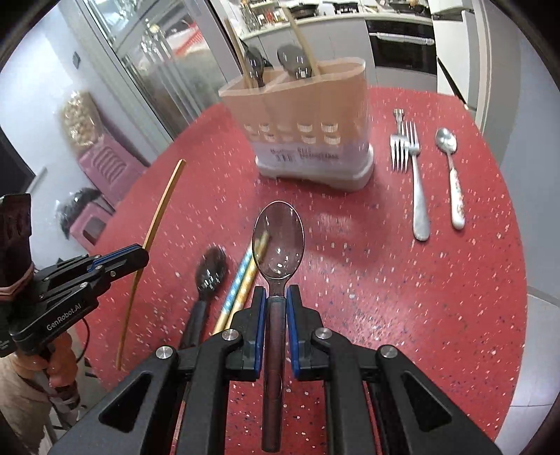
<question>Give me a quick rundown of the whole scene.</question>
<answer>A red speckled table holds several spoons, a fork, some thin sticks and a peach-and-white container with utensils standing in it. Black gripper jaws reach in from the bottom, and a hand and black equipment show at the left edge. A kitchen area is visible in the background.</answer>
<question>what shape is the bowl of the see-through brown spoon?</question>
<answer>Oval</answer>
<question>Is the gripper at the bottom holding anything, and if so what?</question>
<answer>It looks to have the handle of the translucent brown spoon between its black jaws.</answer>
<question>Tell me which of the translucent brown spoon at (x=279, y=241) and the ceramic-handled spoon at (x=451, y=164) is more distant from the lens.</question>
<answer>the ceramic-handled spoon</answer>
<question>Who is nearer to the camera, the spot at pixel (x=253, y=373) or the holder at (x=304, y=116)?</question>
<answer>the spot at pixel (x=253, y=373)</answer>
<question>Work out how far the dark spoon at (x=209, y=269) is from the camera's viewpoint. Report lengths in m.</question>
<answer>0.220 m</answer>
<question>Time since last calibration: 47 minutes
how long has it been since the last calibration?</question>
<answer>It has been 47 minutes since the last calibration.</answer>
